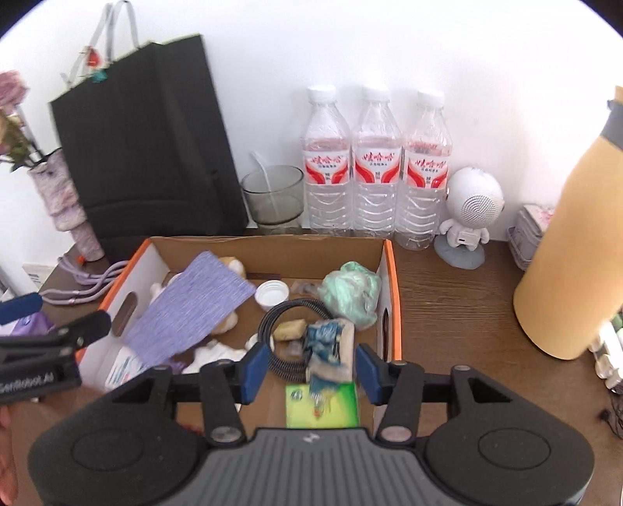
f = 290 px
- Is the wood-grain worktop at 460,296 set back farther from the camera than the spot at 146,88? Return a boolean.
- true
- So how far away from us is the spot at 210,139 in this picture? I need it in mm.
- 320 mm
- Is the spot at 117,198 at less than 560 mm from the camera? Return a boolean.
- true
- Would you say the spot at 384,180 sits under 200 mm away from the camera? Return a boolean.
- false
- 700 mm: is the spot at 181,209 farther than that from the camera? Return a boolean.
- false
- Less than 500 mm from the camera: is that where the spot at 208,211 is? Return a boolean.
- true
- What's the camera depth reading for the spot at 279,280? I need it in mm.
- 377 mm
